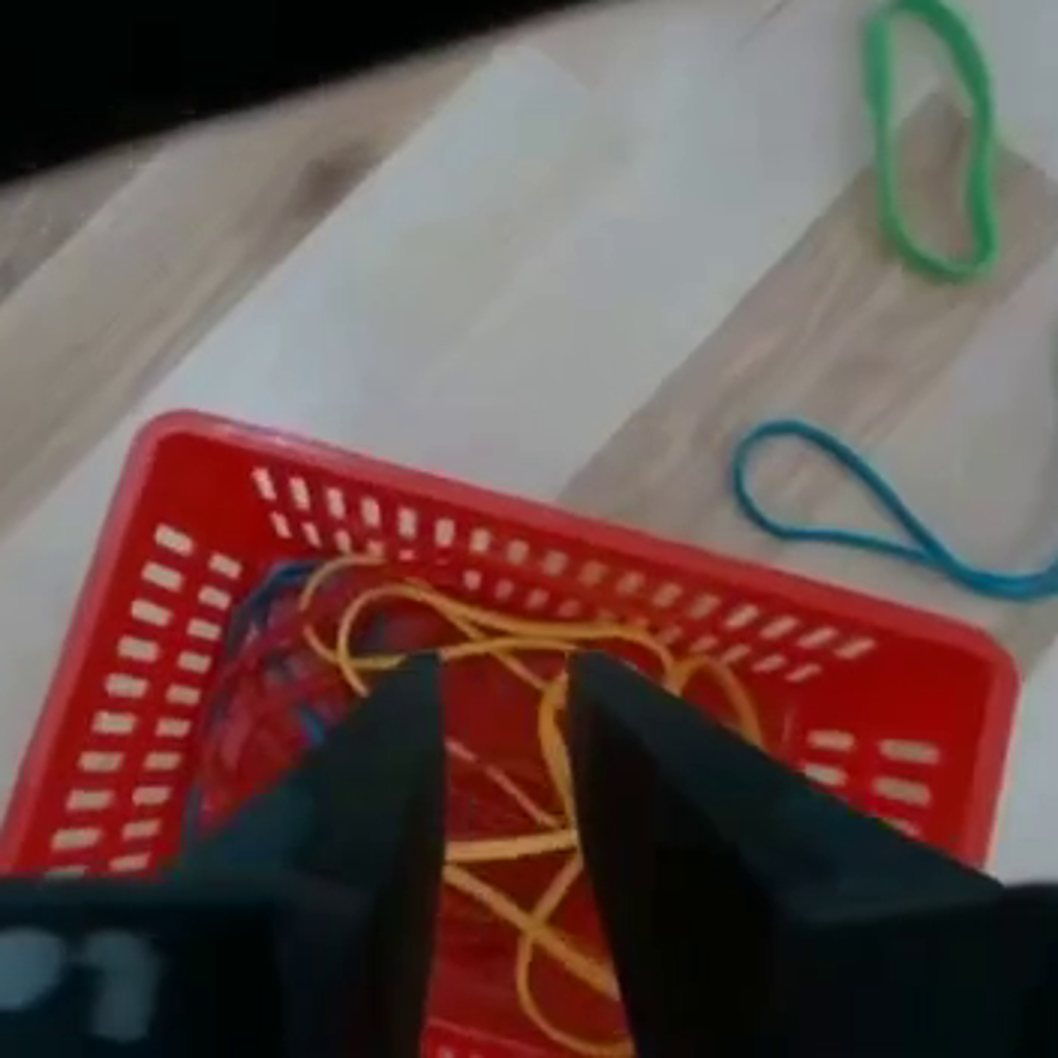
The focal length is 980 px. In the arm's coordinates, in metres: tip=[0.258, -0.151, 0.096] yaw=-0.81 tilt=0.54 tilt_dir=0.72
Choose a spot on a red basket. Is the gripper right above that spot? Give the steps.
Red basket: at (879, 680)
Spot straight below the gripper: (462, 705)
Error right in the image ≈ 0.074 m
Error up in the image ≈ 0.004 m
Image right, in the arm's axes = (cos(yaw), sin(yaw)) = (cos(-0.81), sin(-0.81)) = (0.689, -0.724)
Image up, in the arm's axes = (-sin(yaw), cos(yaw)) = (0.724, 0.689)
Move = error right × image right + error up × image up = 0.074 × (0.689, -0.724) + 0.004 × (0.724, 0.689) = (0.054, -0.051) m
Goal = tip + move = (0.258, -0.151) + (0.054, -0.051) = (0.312, -0.202) m
Distance to move = √(0.054² + (-0.051)²) = 0.074 m
Lined up (within 0.02 m)? 0.074 ≥ 0.02, so no
